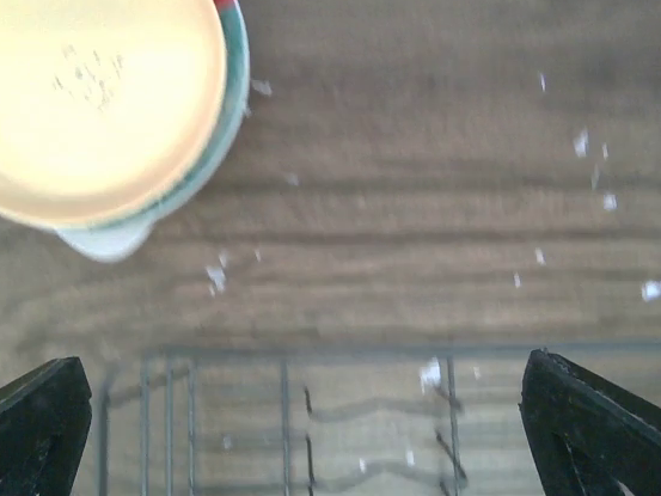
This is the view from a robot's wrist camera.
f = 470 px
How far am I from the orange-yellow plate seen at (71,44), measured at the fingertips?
around 12.0 inches
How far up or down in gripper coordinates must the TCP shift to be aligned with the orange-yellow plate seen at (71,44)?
up 1.7 inches
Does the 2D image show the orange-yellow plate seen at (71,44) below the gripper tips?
no
